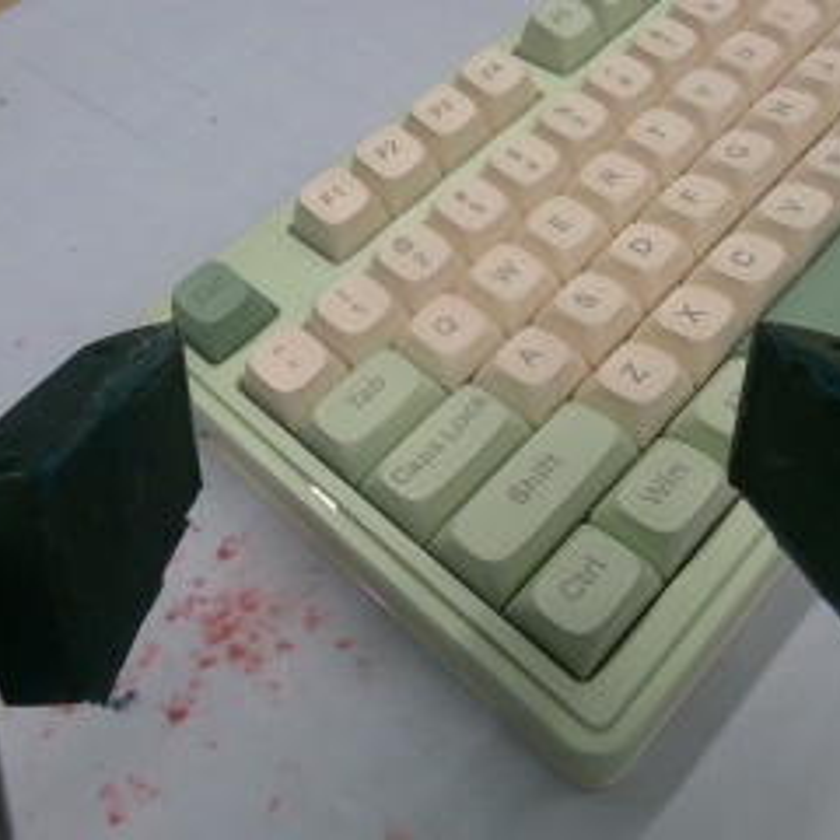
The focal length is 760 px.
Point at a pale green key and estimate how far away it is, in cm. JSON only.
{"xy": [554, 481], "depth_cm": 13.9}
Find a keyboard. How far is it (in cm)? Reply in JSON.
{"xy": [687, 169], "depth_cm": 18.3}
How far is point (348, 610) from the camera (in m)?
0.163
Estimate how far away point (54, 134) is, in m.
0.290
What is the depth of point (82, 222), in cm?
25.7
